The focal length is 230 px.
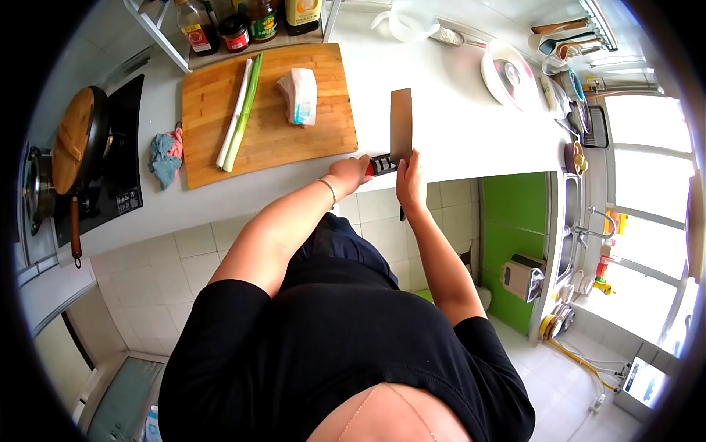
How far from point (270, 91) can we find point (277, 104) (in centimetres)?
4.2

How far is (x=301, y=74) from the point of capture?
0.408 metres

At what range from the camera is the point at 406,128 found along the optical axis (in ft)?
1.381

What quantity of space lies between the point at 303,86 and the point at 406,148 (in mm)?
262

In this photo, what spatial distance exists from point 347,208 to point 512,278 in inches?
43.48

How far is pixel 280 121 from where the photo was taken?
0.465 meters

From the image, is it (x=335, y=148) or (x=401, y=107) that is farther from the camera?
(x=335, y=148)

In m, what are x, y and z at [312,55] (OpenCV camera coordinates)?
(-0.122, -0.438, 0.449)

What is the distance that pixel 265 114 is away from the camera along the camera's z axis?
0.452 m

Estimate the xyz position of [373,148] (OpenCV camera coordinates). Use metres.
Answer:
(0.034, -0.198, 0.554)

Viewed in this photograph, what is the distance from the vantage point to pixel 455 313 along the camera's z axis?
0.317m

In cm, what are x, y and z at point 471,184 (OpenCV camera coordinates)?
(85.4, -32.0, 156.6)

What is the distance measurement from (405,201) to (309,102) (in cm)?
29.5

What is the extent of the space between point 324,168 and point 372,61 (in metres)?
0.345

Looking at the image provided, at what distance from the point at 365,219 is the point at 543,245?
1.112m

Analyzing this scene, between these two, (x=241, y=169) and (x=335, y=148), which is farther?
(x=335, y=148)

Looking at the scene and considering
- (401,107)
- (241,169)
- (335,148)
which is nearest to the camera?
(401,107)

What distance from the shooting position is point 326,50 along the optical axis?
1.496 feet

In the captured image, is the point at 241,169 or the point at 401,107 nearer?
the point at 401,107

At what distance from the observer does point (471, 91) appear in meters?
0.605

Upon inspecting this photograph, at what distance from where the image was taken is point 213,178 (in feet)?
1.419

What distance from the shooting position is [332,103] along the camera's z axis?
0.488 m

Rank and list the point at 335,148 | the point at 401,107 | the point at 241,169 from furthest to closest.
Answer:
the point at 335,148
the point at 241,169
the point at 401,107
